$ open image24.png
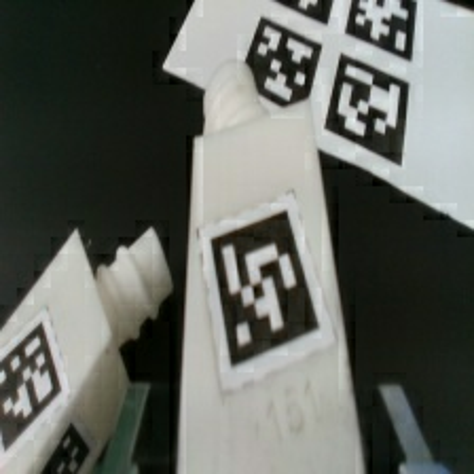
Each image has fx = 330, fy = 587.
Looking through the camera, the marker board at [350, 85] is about 22.8 centimetres away.
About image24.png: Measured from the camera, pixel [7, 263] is 17.6 centimetres away.
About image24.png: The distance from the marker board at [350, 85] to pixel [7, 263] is 21.4 centimetres.
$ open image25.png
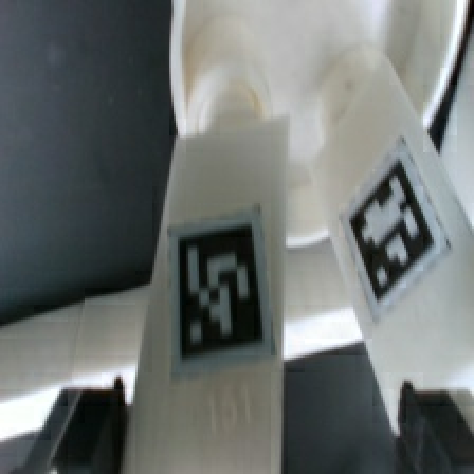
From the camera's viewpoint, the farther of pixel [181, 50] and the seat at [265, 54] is the seat at [265, 54].
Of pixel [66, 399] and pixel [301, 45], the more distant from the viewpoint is pixel [301, 45].
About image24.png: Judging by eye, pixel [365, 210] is 19.2 centimetres from the camera.
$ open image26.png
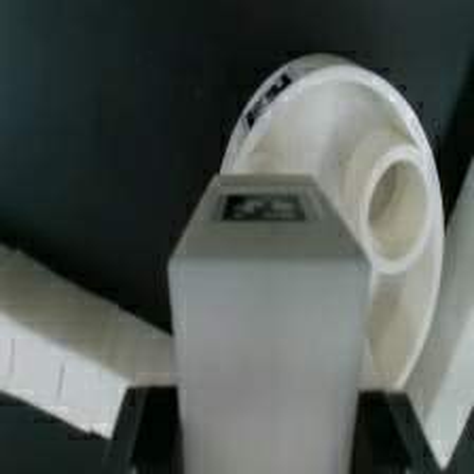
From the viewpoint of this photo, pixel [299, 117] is 13.0 centimetres away.
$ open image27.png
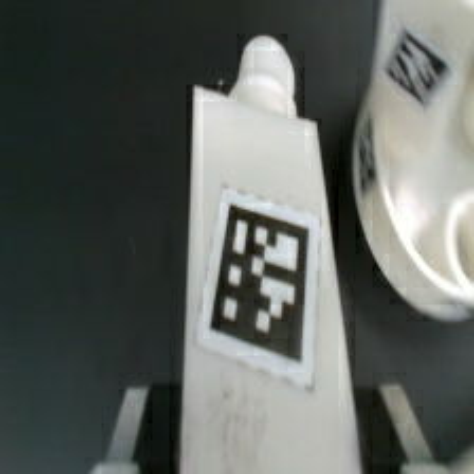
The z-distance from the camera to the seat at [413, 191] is 19.2 centimetres.
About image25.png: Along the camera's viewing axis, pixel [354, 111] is 12.5 centimetres out.
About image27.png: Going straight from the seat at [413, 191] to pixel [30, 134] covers 23.0 centimetres.
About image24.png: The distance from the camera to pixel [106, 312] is 13.7 centimetres.
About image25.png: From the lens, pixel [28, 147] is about 14.9 centimetres away.
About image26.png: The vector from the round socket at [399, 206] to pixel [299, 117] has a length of 6.3 centimetres.
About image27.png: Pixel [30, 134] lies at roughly 20.7 centimetres from the camera.
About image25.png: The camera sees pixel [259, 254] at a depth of 8.9 centimetres.
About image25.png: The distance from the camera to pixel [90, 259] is 18.2 centimetres.
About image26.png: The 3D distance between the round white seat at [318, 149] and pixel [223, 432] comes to 8.3 centimetres.
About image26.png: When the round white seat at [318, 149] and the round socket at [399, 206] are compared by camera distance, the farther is the round socket.
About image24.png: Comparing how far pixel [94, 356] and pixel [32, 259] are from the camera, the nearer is pixel [94, 356].
